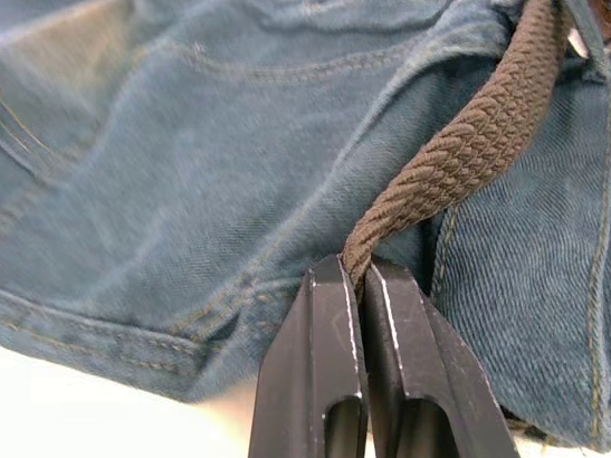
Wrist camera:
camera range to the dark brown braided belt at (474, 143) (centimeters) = 9.5
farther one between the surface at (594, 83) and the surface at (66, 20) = surface at (66, 20)
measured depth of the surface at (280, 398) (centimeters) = 5.9
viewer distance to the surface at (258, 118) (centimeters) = 18.3
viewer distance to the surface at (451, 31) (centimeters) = 11.9
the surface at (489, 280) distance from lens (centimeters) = 9.4
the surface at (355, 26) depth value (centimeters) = 20.3
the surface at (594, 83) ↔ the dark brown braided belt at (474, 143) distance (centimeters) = 5.4
